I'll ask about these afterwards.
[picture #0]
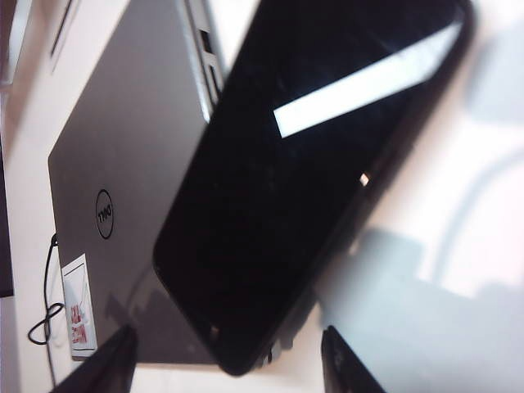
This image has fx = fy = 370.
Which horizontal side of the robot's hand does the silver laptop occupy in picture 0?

Left

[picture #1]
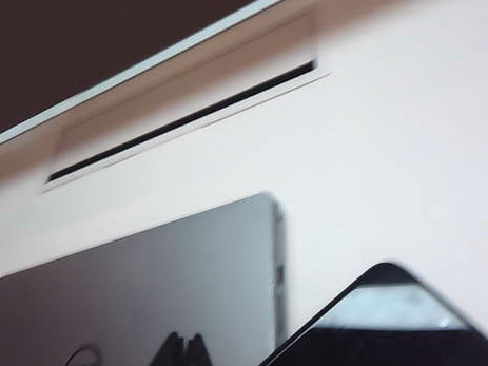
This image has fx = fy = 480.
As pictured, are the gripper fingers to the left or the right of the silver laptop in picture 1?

Right

